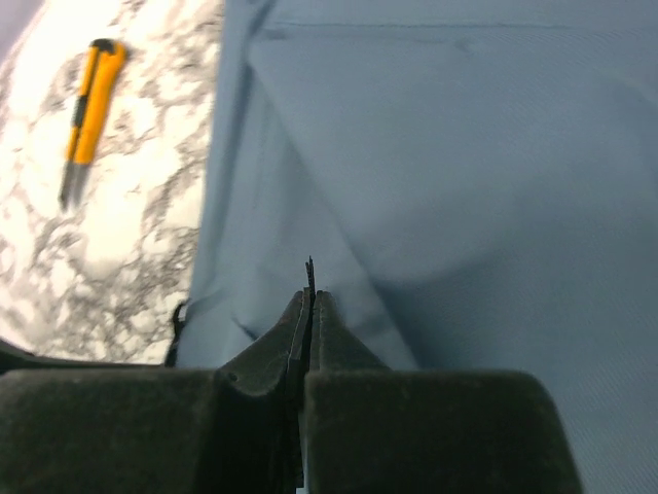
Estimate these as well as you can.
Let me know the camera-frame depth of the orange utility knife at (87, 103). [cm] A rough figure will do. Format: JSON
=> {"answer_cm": 37}
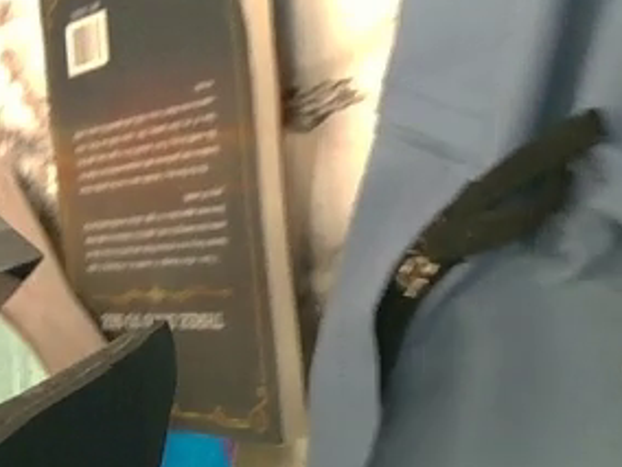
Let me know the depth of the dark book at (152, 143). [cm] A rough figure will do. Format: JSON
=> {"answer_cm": 37}
